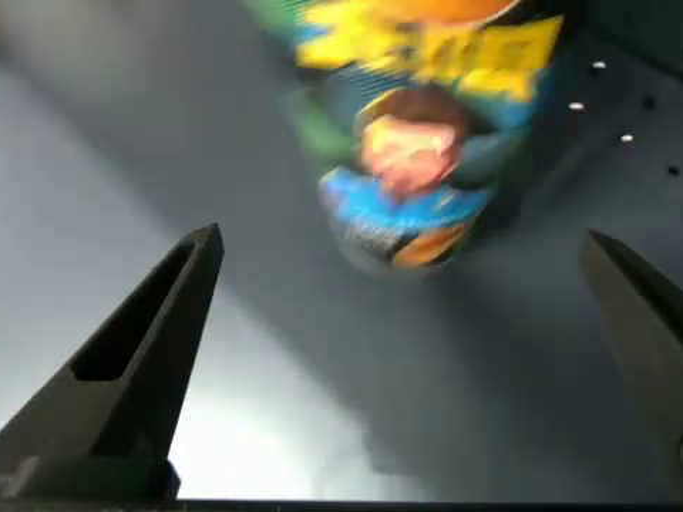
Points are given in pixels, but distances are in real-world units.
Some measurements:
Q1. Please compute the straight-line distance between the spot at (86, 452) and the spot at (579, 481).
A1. My estimate is 0.184 metres.

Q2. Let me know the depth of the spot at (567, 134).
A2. It's roughly 0.208 metres from the lens.

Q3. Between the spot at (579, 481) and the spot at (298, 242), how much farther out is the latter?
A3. It's 0.052 metres deeper.

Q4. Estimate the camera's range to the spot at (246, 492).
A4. 0.196 metres or so.

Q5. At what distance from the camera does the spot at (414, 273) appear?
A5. Estimated at 0.215 metres.

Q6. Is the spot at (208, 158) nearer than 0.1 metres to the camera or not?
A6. no

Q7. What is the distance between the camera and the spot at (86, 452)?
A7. Around 0.065 metres.

